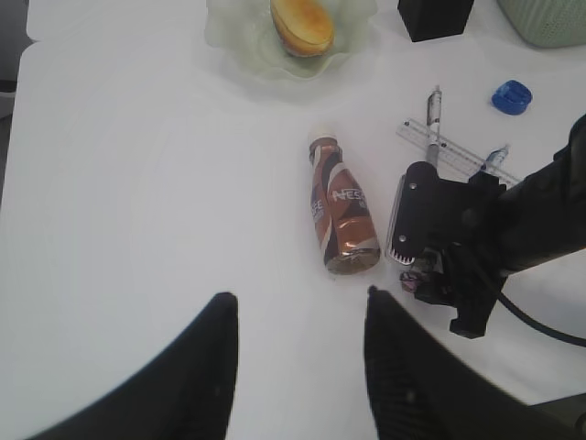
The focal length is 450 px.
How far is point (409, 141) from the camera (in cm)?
53.7
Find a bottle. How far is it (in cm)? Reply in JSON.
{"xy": [344, 228], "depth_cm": 42.6}
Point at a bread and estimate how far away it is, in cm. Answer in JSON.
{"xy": [304, 25], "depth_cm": 55.2}
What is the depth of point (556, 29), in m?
0.563
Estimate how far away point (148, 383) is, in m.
0.076
